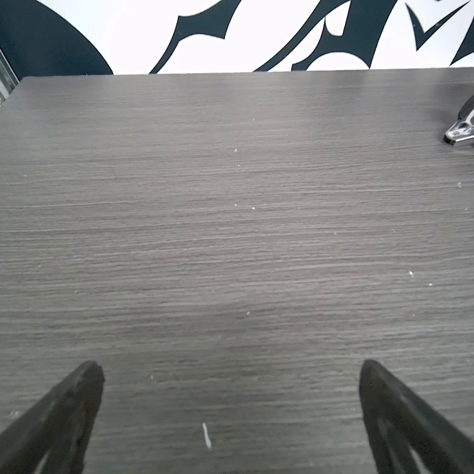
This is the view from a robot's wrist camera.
TCP to the clip @ (x=470, y=131), side/vertical/depth components?
I'd say 246 mm right, 51 mm up and 208 mm forward.
